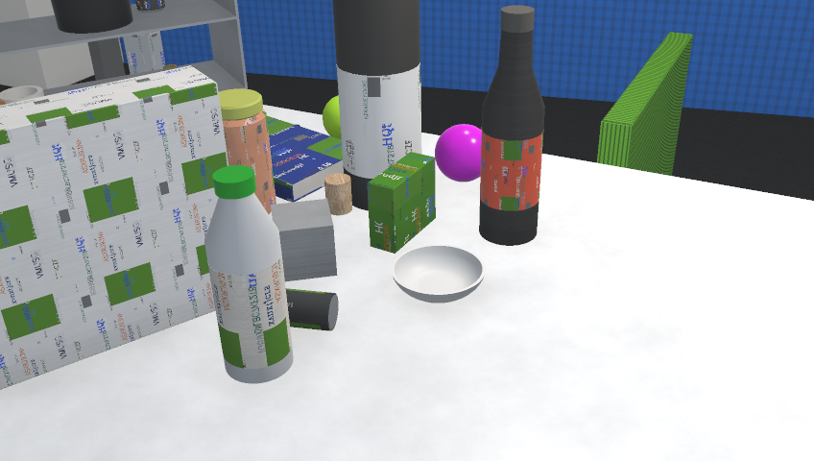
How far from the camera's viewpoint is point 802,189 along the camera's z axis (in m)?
2.623

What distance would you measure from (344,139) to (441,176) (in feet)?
0.475

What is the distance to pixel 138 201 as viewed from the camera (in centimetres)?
66.1

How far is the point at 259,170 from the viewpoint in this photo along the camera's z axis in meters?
0.865

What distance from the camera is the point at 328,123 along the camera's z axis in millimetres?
1046

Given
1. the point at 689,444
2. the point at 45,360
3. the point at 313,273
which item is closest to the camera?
the point at 689,444

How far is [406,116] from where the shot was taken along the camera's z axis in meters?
0.861

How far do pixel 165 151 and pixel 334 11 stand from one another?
259 mm

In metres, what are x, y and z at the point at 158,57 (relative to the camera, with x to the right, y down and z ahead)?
(-0.979, -0.683, 3.256)

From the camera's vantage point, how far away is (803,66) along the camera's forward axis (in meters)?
3.060

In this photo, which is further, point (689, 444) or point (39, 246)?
point (39, 246)

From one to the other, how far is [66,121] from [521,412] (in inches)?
15.74

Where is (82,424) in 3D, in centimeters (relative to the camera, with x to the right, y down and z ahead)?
(-24.4, 14.6, 62.1)

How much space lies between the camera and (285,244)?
767 millimetres

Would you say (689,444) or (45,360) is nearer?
(689,444)

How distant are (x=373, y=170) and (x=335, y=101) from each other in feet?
0.658

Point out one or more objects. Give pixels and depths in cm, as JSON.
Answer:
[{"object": "cube", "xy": [305, 239], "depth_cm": 76.9}, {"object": "ball", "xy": [460, 153], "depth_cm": 92.2}]

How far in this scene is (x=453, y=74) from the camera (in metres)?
3.462
